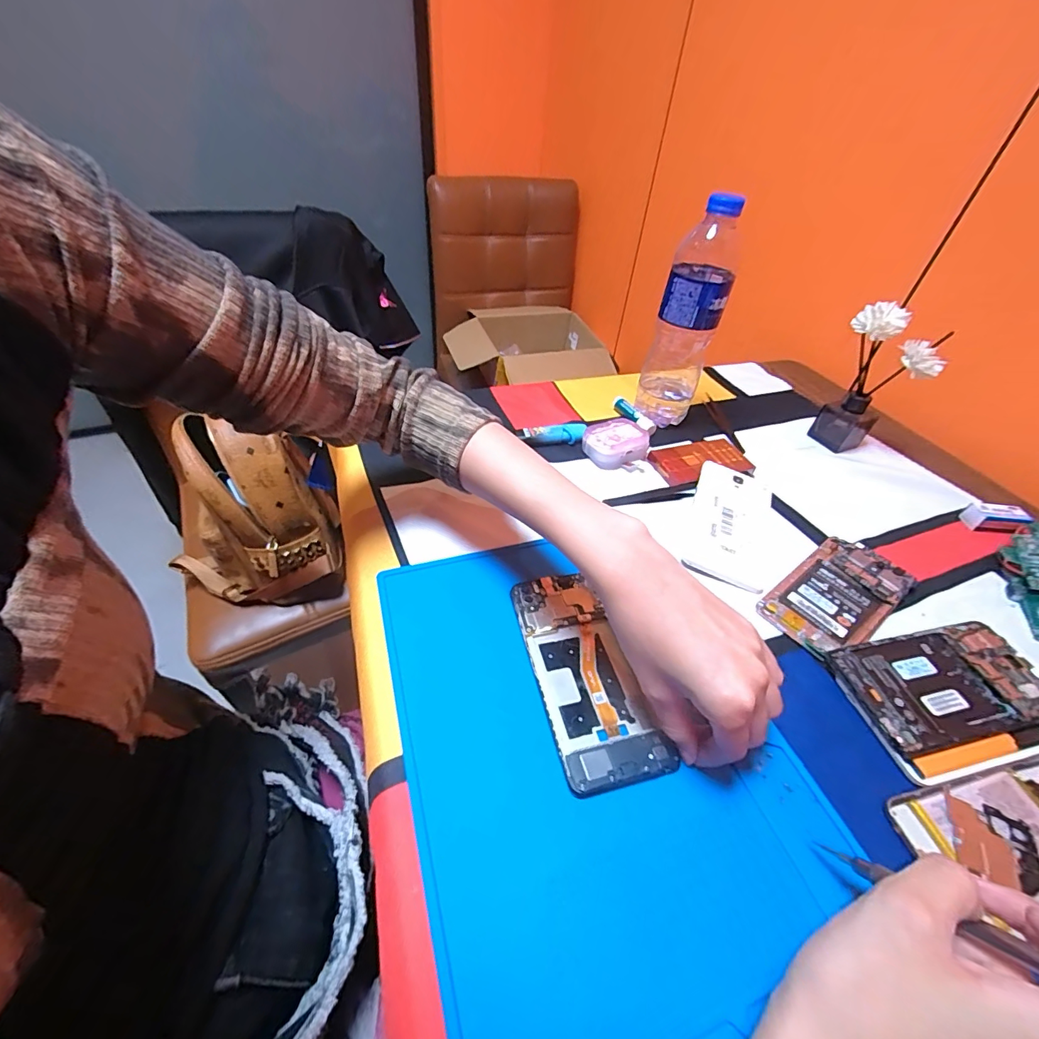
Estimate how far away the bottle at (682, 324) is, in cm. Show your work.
Opposite edges: (732, 192), (655, 425)
Physical size across the line of sight: about 26.7 cm
Apparent size = sqrt((732 - 655)^2 + (425 - 192)^2) = 245 px
Focal length: about 460 px
Distance = focal length * physical size / apparent size = 460 * 26.7 / 245 = 50.1 cm
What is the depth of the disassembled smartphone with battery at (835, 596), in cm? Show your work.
Opposite edges: (875, 552), (797, 643)
Physical size across the line of sight: about 9.9 cm
Apparent size = sqrt((875 - 797)^2 + (643 - 552)^2) = 120 px
Distance = focal length * physical size / apparent size = 460 * 9.9 / 120 = 38.0 cm
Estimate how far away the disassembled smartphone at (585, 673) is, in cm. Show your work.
Opposite edges: (562, 576), (626, 786)
Physical size across the line of sight: about 15.0 cm
Apparent size = sqrt((626 - 562)^2 + (786 - 576)^2) = 220 px
Distance = focal length * physical size / apparent size = 460 * 15.0 / 220 = 31.4 cm
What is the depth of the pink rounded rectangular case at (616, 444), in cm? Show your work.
Opposite edges: (582, 443), (649, 443)
Physical size across the line of sight: about 7.3 cm
Apparent size = 649 - 582 = 67 px
Distance = focal length * physical size / apparent size = 460 * 7.3 / 67 = 50.1 cm
